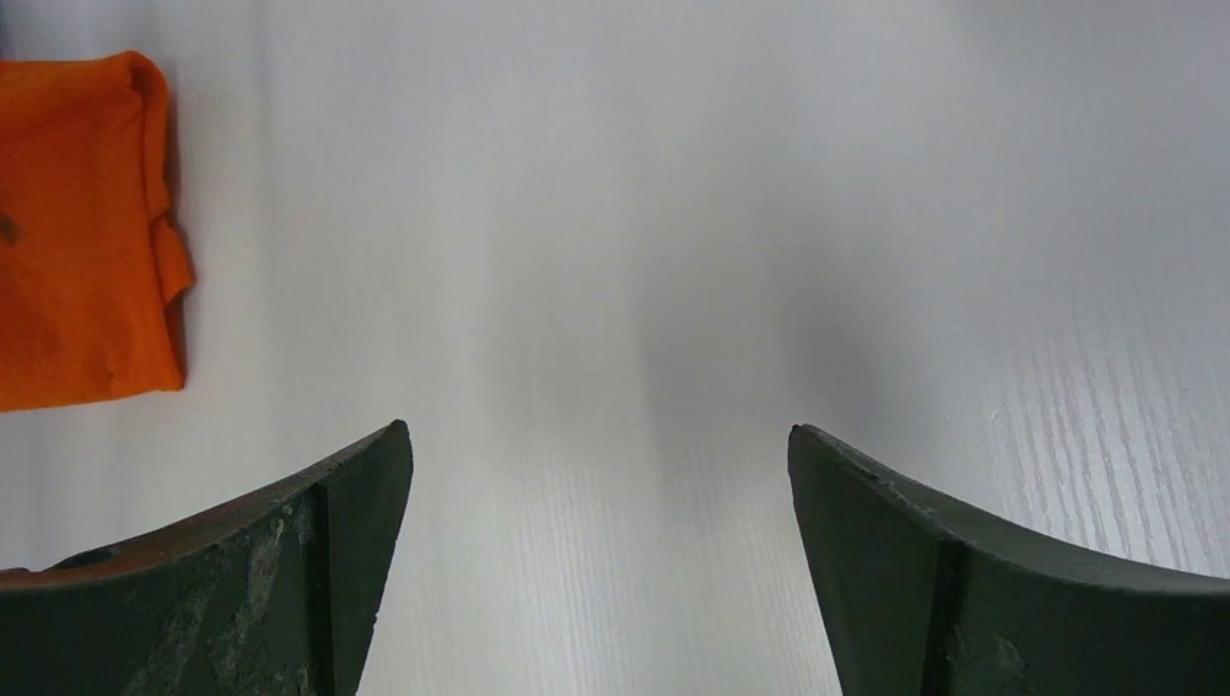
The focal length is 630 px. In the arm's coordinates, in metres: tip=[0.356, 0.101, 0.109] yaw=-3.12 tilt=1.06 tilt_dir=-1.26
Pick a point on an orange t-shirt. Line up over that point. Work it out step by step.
Orange t-shirt: pixel (80, 231)
Going straight down, the gripper lands at: (713, 436)
Offset right in the image ≈ -0.385 m
Offset up in the image ≈ 0.119 m
Image right, in the arm's axes = (cos(yaw), sin(yaw)) = (cos(-3.12), sin(-3.12)) = (-1.000, -0.022)
Image up, in the arm's axes = (-sin(yaw), cos(yaw)) = (0.022, -1.000)
Move = offset right × image right + offset up × image up = -0.385 × (-1.000, -0.022) + 0.119 × (0.022, -1.000) = (0.388, -0.111) m
New position = tip + move = (0.356, 0.101) + (0.388, -0.111) = (0.744, -0.010) m
Distance to move = √(0.388² + (-0.111)²) = 0.404 m
Lined up already (within 0.02 m)? 0.404 ≥ 0.02, so no
